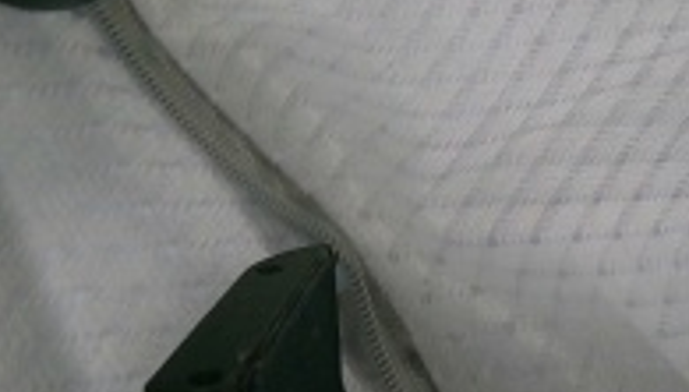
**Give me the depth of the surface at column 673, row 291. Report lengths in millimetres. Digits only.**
119

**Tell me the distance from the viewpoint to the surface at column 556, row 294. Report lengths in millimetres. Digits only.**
116

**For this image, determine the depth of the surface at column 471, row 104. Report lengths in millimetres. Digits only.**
126

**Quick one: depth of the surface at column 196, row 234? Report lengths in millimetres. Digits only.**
113

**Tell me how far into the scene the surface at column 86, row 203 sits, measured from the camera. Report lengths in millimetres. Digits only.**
112

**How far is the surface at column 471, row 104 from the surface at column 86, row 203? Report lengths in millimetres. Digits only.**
59

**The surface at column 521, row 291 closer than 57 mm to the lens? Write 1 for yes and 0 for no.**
0

